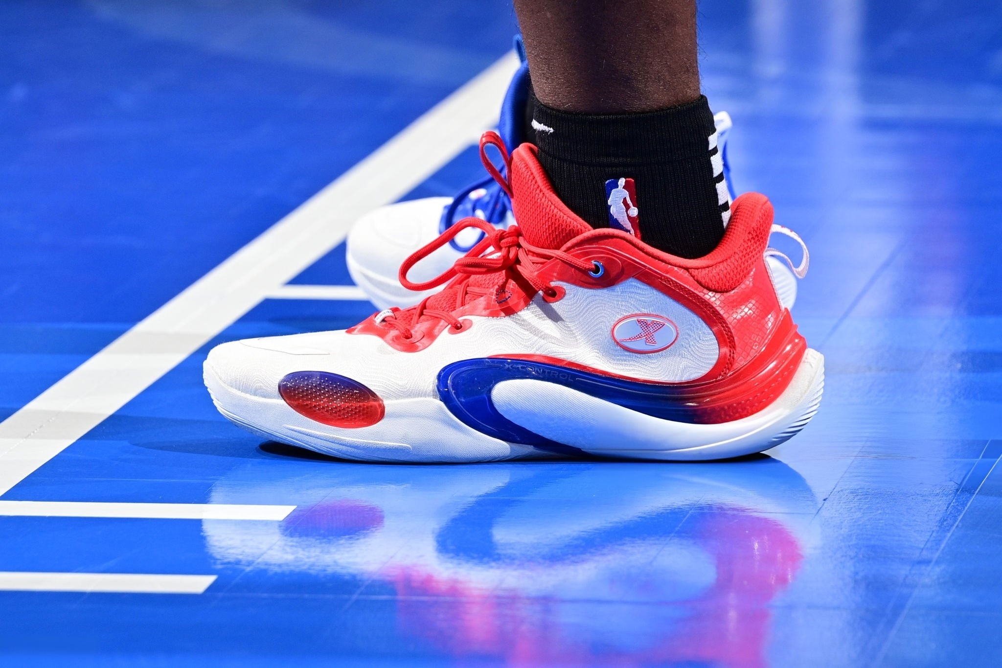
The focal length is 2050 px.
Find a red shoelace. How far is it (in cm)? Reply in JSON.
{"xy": [479, 263], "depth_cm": 107.6}
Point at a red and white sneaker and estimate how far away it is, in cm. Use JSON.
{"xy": [545, 349], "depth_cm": 105.5}
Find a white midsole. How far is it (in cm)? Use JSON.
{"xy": [535, 416], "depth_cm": 105.5}
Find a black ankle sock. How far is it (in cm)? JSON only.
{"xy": [639, 172], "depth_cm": 103.4}
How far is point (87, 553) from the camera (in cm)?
95.9
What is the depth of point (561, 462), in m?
1.07
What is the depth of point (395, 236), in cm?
136.3
